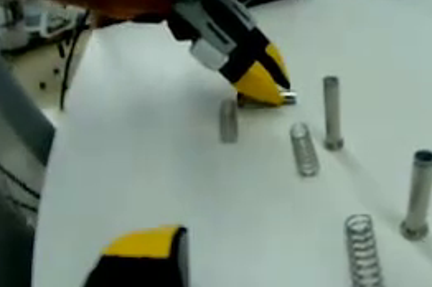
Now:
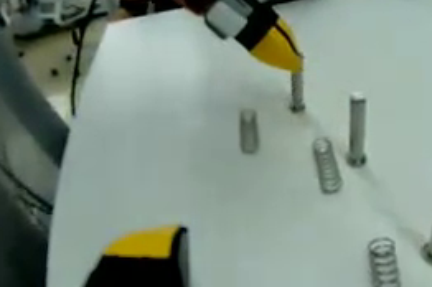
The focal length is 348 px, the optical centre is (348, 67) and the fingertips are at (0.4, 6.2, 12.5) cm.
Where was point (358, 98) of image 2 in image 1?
[330, 77]
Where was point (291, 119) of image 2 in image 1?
[269, 110]
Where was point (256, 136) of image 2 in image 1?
[236, 127]
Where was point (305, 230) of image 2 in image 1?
[285, 214]
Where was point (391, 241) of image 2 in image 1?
[368, 217]
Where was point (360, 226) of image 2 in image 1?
[337, 206]
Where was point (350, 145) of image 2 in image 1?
[326, 130]
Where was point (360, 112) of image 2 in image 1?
[334, 96]
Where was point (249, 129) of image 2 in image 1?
[229, 121]
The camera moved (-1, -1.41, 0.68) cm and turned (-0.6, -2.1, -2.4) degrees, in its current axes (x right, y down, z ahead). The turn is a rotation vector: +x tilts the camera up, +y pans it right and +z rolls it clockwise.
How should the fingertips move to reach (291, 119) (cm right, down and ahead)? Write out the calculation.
Match in image 1: (269, 110)
Lens distortion: small
Without the rotation = (269, 110) rotated by (0.6, 2.1, 2.4) degrees = (281, 103)
Shift in y = 103 - 119 = -16 px
Pixels from centre = 103 - 67 = 36 px
Depth = (focal length * move down - pixels from centre * move ahead) / shift = (348 * (-1.41) - 36 * 0.68) / (-16) = (-490.68 - 24.48) / (-16) = -515.16 / (-16) = 32.2 cm
Right of the camera: about -5.4 cm
Down from the camera: about 4.9 cm
From the fingertips = (right, down, depth) - fingertips = (-5.4, 4.9, 32.2) - (0.4, 6.2, 12.5) = (-5.8, -1.3, 19.7) cm
Would closing now pinch that exact spot? no
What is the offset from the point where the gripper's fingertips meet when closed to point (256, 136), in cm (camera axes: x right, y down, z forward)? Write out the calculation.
Match in image 1: (236, 127)
Lens distortion: small
Without the rotation = (236, 127) rotated by (0.6, 2.1, 2.4) degrees = (248, 118)
Shift in y = 118 - 136 = -18 px
Pixels from centre = 118 - 67 = 51 px
Depth = (focal length * move down - pixels from centre * move ahead) / shift = (348 * (-1.41) - 51 * 0.68) / (-18) = (-490.68 - 34.68) / (-18) = -525.36 / (-18) = 29.2 cm
Right of the camera: about -8.0 cm
Down from the camera: about 6.0 cm
From the fingertips = (right, down, depth) - fingertips = (-8.0, 6.0, 29.2) - (0.4, 6.2, 12.5) = (-8.4, -0.2, 16.7) cm
Would closing now pinch that exact spot? no
